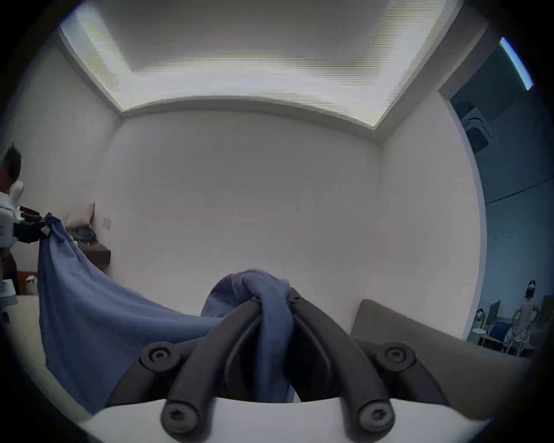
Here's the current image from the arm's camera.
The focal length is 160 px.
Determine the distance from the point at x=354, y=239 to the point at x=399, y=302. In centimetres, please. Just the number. 53.7
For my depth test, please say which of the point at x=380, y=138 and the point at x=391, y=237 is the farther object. point at x=380, y=138
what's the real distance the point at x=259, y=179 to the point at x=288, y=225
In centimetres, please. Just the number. 40.0
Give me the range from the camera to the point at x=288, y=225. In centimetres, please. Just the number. 111.5
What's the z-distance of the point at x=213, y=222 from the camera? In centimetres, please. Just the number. 112.9
